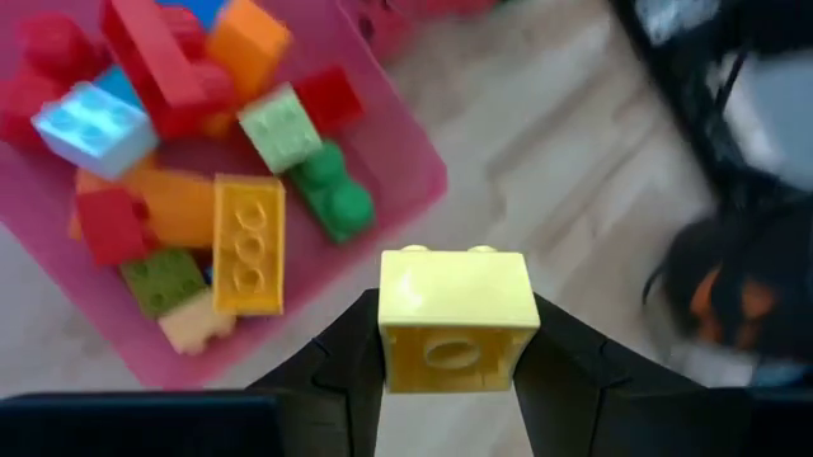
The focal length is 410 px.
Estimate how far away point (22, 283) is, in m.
0.20
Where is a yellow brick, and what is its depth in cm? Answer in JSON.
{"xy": [459, 316], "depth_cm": 8.2}
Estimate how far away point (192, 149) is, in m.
0.25
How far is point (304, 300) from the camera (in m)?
0.27
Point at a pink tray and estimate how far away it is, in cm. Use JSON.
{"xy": [394, 160], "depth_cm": 27.1}
